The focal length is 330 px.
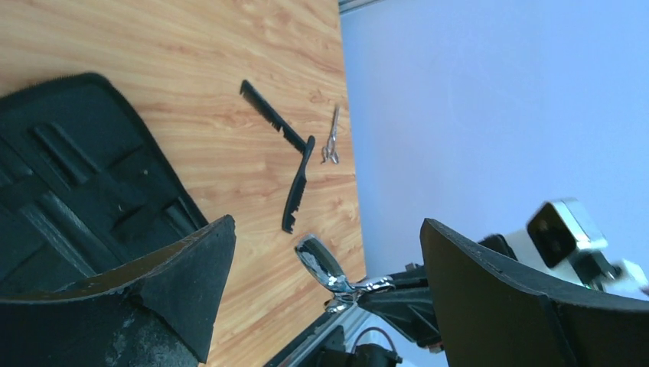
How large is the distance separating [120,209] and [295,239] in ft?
1.023

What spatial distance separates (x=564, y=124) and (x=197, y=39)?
0.680m

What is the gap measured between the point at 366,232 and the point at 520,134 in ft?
1.382

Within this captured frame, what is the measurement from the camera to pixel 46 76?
277mm

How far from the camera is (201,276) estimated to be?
0.108 metres

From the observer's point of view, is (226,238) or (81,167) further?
(81,167)

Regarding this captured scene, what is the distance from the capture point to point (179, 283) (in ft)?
0.303

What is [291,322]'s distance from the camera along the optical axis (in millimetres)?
555

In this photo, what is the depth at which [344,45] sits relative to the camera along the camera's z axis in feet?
2.756

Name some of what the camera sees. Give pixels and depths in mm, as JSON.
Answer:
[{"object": "long black comb", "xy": [266, 112], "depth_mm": 534}]

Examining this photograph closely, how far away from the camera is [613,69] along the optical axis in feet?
2.001

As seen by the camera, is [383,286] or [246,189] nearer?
[383,286]

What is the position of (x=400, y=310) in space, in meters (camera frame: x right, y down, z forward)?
(0.053, 0.094, 0.251)

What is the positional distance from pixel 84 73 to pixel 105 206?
4.64 inches

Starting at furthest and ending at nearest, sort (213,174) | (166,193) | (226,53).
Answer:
1. (226,53)
2. (213,174)
3. (166,193)

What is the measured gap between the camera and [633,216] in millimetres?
617

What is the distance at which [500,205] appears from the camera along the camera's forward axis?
2.361 feet

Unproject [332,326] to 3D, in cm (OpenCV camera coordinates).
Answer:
(0.4, 28.4, 66.9)
